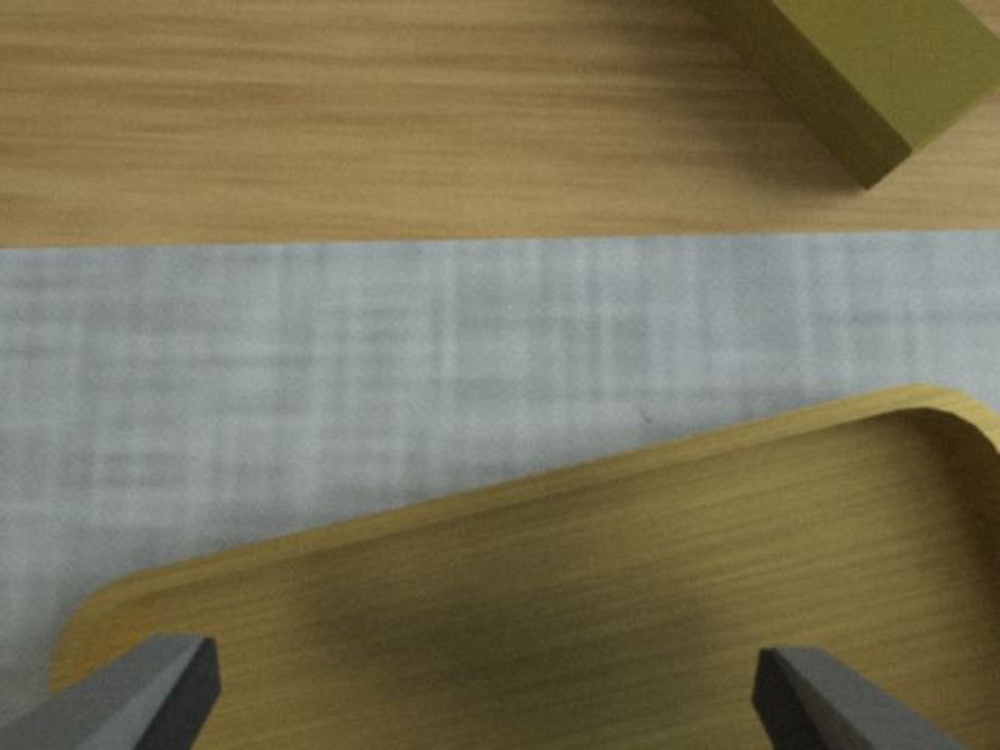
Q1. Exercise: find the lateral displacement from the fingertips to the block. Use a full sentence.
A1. Lining my fingers up with the block takes a sideways move of 0.071 m right.

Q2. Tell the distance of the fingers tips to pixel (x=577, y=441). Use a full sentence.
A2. From the end effector fingertips to pixel (x=577, y=441) it is 0.050 m.

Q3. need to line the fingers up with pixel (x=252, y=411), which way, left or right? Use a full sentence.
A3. With the gripper as reference, pixel (x=252, y=411) sits to the left.

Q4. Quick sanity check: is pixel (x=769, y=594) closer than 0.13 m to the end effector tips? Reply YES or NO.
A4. YES

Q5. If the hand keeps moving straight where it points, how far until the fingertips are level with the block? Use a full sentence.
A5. Projected onto the approach axis, the distance from the fingertips to the block comes to 0.053 m.

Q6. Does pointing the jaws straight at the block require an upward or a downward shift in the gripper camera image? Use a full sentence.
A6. To line up on the block, the camera view shows the gripper should go up.

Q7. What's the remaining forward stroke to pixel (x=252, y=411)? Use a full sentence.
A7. Moving straight along its axis, the tool tip reaches the level of pixel (x=252, y=411) after 0.048 m.

